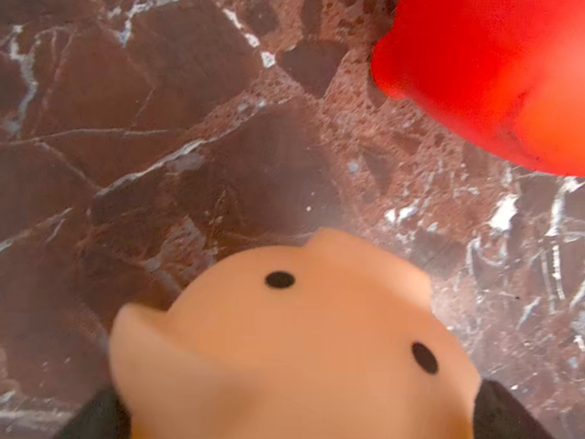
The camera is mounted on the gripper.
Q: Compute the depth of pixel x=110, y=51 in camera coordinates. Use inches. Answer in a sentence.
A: In camera coordinates, pixel x=110, y=51 has a depth of 6.1 in.
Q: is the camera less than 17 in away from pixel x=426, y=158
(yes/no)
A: yes
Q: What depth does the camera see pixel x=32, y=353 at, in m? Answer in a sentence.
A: The range from the camera to pixel x=32, y=353 is 0.167 m.
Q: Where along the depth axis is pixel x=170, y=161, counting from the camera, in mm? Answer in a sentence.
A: Pixel x=170, y=161 is at a depth of 170 mm.
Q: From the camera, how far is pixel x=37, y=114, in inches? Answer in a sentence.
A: From where the picture was taken, pixel x=37, y=114 is about 5.9 in away.
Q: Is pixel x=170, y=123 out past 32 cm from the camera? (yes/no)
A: no
